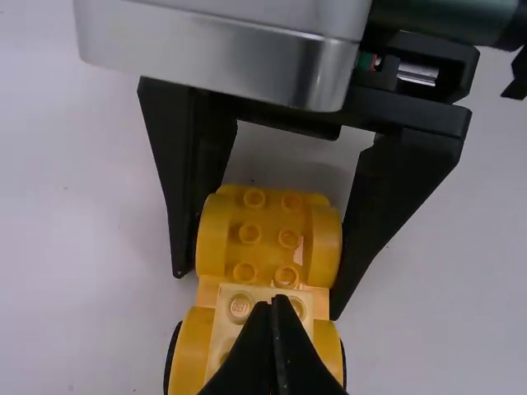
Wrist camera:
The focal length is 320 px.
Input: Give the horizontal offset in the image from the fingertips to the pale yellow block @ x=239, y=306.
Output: 11 mm to the left
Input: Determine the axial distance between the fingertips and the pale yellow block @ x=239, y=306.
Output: 7 mm
